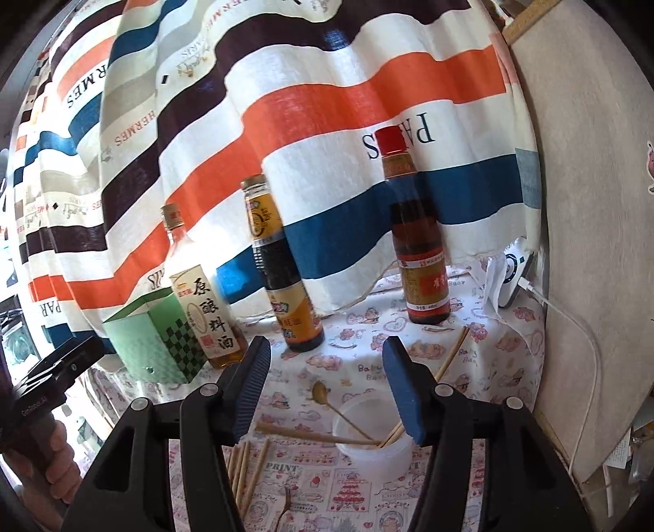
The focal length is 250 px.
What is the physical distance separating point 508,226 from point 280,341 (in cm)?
37.9

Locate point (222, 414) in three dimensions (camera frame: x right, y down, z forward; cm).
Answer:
(-3.3, 4.4, 6.6)

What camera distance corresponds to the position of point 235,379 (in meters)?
0.082

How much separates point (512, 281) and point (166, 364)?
517 mm

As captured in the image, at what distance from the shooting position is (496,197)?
0.248 m

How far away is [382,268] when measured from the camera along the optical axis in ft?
1.035

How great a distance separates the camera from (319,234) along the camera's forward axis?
255 millimetres

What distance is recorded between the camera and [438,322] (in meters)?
0.310

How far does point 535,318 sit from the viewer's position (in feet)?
0.794

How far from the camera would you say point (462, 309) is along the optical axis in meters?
0.318

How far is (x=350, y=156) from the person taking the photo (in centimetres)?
26.4

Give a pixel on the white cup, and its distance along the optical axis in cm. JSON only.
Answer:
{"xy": [375, 465], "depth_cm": 22.0}

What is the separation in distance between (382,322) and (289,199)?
217mm

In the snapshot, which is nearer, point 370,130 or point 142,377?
point 370,130

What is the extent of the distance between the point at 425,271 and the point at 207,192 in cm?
31.1

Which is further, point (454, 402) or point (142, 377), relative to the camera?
point (142, 377)

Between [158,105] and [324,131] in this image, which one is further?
[158,105]

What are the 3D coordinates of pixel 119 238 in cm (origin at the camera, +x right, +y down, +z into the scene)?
(-37.3, -6.8, 33.1)
